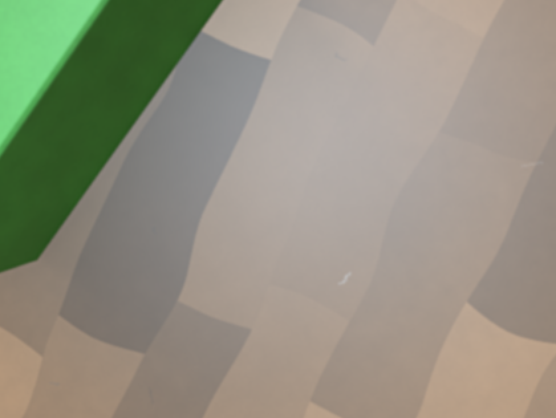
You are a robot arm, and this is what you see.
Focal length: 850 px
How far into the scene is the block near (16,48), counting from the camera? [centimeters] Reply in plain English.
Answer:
Relative to the camera, the block near (16,48) sits at a depth of 12.1 cm.
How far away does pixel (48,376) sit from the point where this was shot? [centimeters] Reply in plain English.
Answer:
The z-distance from the camera to pixel (48,376) is 18.2 cm.
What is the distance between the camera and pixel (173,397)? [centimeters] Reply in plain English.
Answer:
Looking through the camera, pixel (173,397) is about 17.9 cm away.
